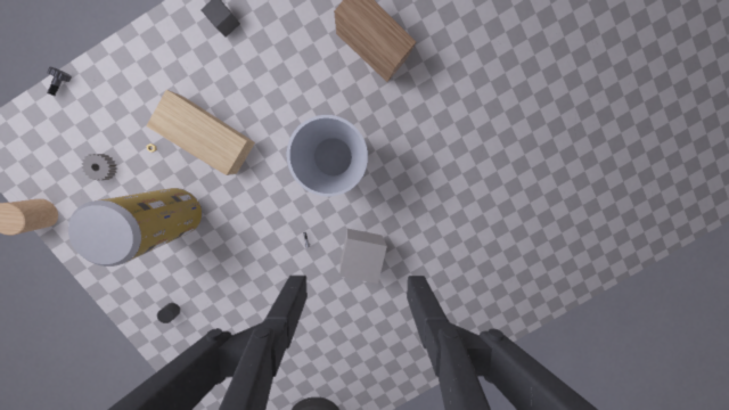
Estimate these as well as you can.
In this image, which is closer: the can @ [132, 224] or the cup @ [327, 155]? the can
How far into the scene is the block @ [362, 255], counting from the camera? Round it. 35 cm
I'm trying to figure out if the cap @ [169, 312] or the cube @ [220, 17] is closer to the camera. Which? the cube
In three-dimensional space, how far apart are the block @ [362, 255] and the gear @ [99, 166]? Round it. 37 cm
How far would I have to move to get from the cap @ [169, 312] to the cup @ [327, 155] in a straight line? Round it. 31 cm
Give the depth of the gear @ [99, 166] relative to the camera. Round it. 37 cm
